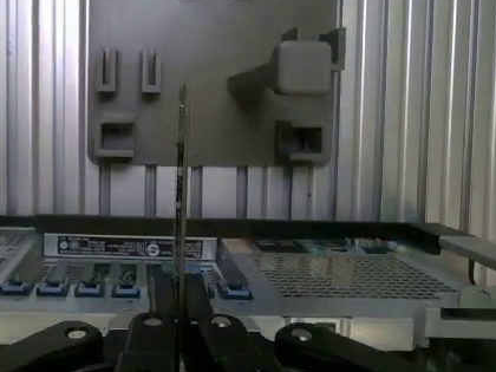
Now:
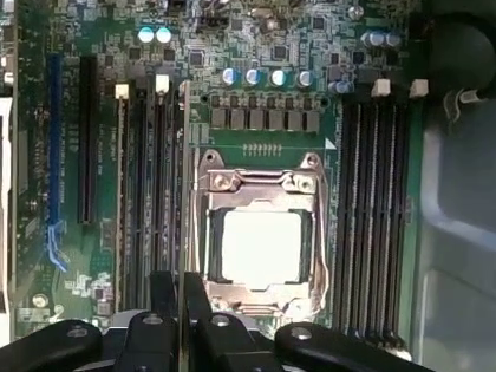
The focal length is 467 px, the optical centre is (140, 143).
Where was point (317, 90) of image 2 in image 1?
hidden
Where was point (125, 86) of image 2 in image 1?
hidden
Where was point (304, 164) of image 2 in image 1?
out of view
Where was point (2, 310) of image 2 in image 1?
out of view
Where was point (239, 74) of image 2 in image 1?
hidden
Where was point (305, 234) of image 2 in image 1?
out of view
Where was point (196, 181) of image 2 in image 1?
out of view
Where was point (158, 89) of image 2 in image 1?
hidden
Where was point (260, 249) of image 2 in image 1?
out of view
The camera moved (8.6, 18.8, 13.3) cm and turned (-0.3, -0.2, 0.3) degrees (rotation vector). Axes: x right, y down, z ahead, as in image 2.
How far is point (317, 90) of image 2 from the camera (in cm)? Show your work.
Same point in image 1: hidden, so can't triangulate
Depth ≈ 25.6 cm
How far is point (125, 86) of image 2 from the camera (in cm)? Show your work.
Same point in image 1: hidden, so can't triangulate
Depth ≈ 23.3 cm
